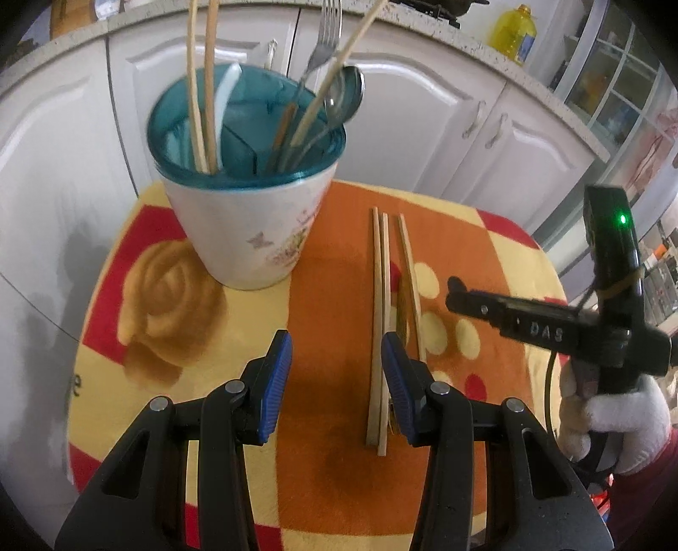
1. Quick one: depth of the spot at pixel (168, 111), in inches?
4 inches
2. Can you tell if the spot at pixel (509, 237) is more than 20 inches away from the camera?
no
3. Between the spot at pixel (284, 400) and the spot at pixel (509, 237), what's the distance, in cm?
38 centimeters
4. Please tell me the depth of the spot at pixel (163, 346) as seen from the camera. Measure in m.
0.16 meters
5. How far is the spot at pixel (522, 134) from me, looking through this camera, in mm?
454 millimeters
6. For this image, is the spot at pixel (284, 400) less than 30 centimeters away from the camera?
yes
